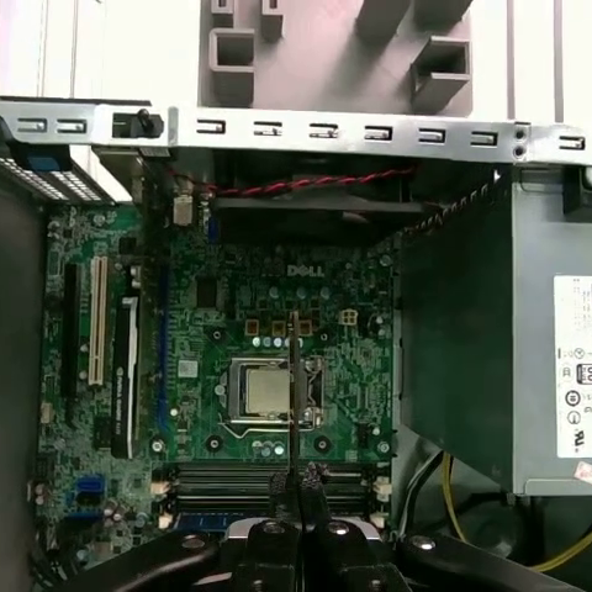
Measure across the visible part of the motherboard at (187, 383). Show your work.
Actual span ≈ 24.3 cm
Endpoints: (42, 381), (392, 386)
Span in the image = √((392 - 42)² + (386 - 381)²) = 350 px
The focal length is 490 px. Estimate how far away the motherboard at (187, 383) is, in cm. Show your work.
Distance = focal length · actual span / span in the image = 490 · 24.3 / 350 = 34.0 cm
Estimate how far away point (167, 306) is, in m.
0.335
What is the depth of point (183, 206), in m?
0.321
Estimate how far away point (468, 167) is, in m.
0.208
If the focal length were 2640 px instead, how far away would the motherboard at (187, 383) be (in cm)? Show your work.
Distance = focal length · actual span / span in the image = 2640 · 24.3 / 350 = 183.3 cm
